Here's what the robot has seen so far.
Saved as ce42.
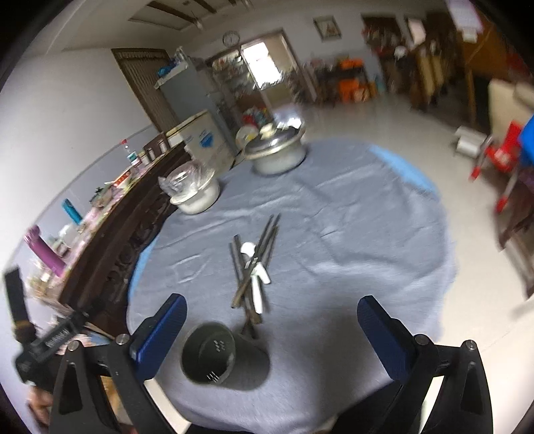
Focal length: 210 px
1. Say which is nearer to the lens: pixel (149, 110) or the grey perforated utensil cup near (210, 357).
the grey perforated utensil cup near (210, 357)
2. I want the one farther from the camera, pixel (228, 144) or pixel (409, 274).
pixel (228, 144)
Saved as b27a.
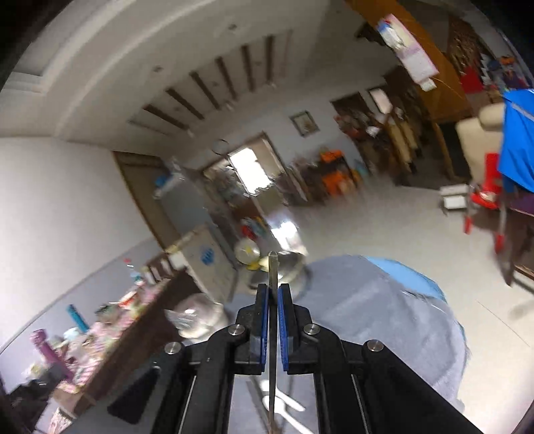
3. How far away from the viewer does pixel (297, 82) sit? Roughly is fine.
383 centimetres
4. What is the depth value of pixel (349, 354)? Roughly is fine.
7 centimetres
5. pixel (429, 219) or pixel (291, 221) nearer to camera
pixel (429, 219)
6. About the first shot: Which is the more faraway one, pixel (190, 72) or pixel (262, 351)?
pixel (190, 72)
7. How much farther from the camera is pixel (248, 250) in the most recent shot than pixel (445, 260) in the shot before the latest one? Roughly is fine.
261 centimetres
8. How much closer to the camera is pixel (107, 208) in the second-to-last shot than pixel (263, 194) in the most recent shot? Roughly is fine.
437 centimetres
